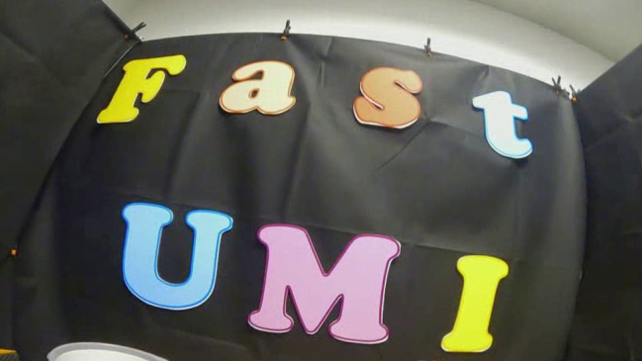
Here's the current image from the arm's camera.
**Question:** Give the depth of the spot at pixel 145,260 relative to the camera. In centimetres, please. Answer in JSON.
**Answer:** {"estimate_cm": 68.3}

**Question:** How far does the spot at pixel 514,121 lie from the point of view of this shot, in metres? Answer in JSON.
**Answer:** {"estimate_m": 0.884}

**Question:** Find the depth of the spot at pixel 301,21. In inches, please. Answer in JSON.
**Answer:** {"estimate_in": 42.6}

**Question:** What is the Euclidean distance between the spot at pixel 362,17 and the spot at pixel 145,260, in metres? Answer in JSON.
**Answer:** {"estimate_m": 1.226}

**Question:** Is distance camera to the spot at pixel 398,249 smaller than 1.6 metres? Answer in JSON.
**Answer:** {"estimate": true}

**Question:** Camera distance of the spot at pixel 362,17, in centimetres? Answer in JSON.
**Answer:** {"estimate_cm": 113.0}

